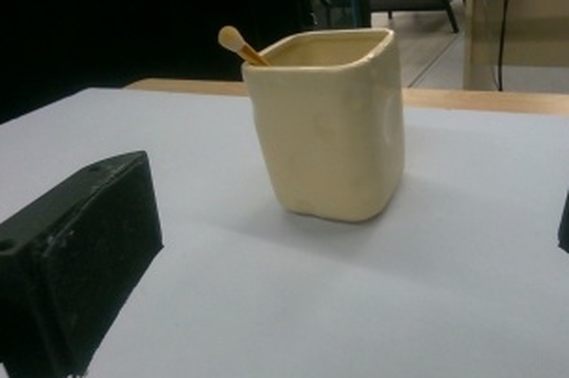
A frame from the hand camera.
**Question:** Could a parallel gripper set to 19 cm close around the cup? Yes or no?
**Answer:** Yes.

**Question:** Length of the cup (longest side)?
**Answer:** Approx. 13.6 cm.

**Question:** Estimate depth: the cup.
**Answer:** Approx. 23.4 cm.

